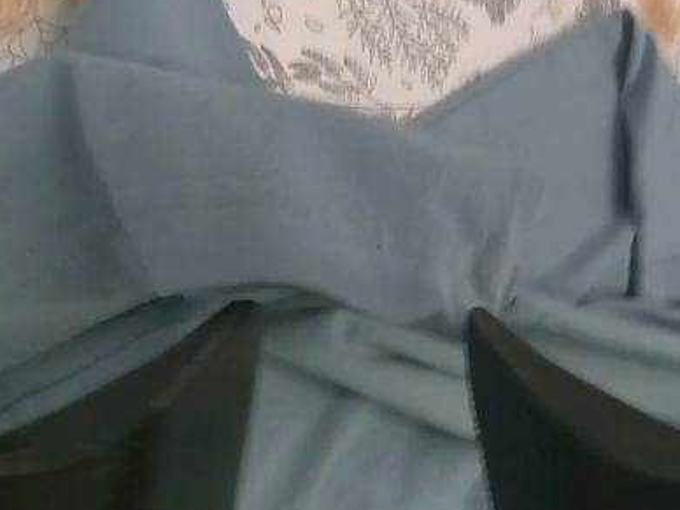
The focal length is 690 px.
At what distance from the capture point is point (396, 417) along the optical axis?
0.812ft

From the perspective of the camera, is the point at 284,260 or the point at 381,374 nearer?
the point at 284,260

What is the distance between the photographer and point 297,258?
0.588ft

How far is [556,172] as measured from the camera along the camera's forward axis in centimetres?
32.5

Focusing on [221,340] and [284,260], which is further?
[284,260]

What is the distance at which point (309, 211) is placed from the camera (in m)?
0.186

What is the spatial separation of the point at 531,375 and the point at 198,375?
48mm

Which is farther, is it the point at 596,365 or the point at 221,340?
the point at 596,365

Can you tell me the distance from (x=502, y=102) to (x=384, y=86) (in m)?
0.067

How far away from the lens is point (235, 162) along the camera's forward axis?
0.579 ft

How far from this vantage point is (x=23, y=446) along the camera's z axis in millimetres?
73

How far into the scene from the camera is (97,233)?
0.553 ft

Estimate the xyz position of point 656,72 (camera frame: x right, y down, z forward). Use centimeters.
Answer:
(17.0, -9.8, 35.9)

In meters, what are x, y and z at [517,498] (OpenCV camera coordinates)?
(0.024, 0.033, 0.093)

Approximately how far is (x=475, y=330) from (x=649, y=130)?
0.920 ft

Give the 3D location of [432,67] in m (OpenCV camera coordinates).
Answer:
(0.039, -0.079, 0.285)

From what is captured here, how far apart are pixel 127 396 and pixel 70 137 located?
0.314 feet

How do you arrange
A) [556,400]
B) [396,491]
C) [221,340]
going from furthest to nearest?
[396,491]
[221,340]
[556,400]

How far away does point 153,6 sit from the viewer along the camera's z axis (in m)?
0.191

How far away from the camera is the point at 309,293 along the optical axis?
7.28 inches

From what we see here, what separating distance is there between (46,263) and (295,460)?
104 mm

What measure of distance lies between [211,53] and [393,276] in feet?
0.282

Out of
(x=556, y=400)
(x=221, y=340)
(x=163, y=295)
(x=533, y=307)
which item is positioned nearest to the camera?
(x=556, y=400)
